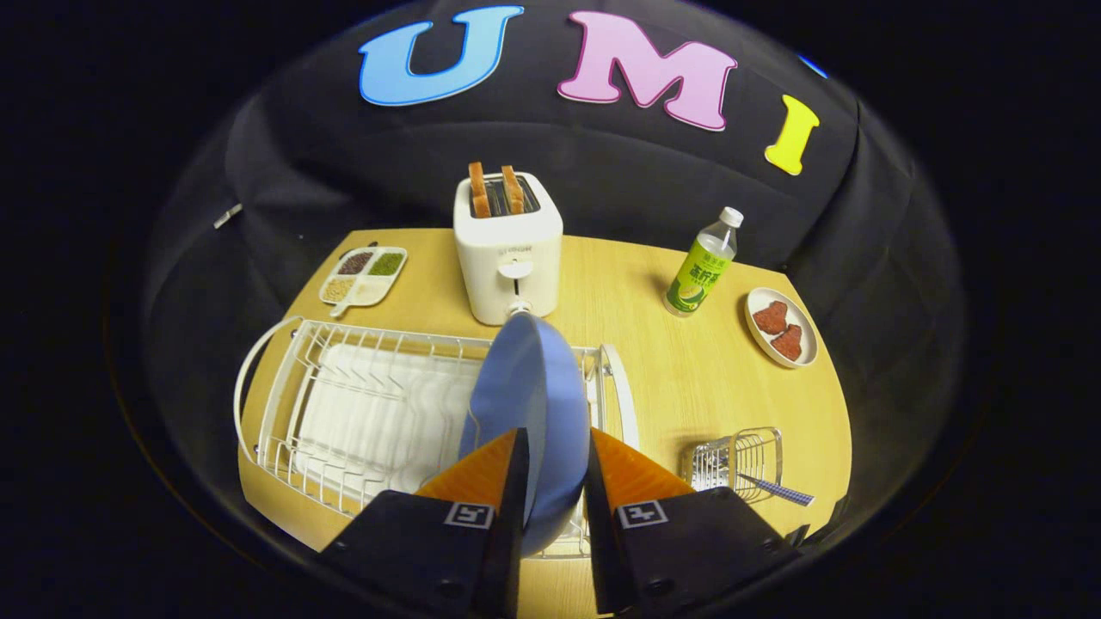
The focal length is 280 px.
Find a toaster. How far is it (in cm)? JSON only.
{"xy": [506, 239], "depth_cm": 27.2}
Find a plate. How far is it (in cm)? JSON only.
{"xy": [762, 295], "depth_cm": 47.0}
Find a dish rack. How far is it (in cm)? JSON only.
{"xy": [368, 413], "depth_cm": 26.0}
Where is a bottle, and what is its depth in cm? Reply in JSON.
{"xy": [712, 250], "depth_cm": 32.6}
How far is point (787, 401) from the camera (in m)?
0.334
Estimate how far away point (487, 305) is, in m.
0.345
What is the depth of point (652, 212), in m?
0.563
